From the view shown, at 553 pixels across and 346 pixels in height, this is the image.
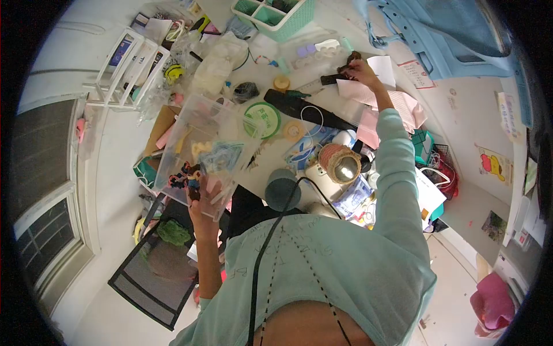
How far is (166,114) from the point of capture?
1.078 feet

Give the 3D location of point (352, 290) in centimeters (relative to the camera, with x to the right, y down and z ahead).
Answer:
(8.8, 13.7, 17.0)

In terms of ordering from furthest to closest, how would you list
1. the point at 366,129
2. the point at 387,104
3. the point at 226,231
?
the point at 226,231 → the point at 366,129 → the point at 387,104

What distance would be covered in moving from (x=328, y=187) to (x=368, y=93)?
33.3 centimetres

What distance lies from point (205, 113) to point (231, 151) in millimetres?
256

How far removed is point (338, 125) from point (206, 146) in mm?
373

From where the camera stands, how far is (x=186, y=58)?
14.60 inches

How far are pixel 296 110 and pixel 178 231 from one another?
924 mm

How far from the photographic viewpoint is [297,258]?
0.251 metres

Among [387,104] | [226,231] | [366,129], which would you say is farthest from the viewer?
[226,231]

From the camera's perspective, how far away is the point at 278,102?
0.474m

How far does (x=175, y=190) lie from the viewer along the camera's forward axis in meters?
0.331

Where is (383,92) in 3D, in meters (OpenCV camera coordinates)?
(0.248, -0.204, 0.333)

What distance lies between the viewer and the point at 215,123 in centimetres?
48.7

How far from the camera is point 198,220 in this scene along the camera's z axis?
12.46 inches

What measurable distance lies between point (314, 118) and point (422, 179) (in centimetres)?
45.1

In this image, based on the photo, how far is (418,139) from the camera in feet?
1.421

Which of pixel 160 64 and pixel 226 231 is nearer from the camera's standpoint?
pixel 160 64

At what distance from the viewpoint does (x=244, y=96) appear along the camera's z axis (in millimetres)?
436

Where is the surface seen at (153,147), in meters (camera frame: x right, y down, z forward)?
(-0.323, -0.078, 0.361)

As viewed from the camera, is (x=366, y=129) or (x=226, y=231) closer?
(x=366, y=129)

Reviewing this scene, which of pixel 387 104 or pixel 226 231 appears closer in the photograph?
pixel 387 104

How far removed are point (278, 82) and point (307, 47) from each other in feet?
0.454
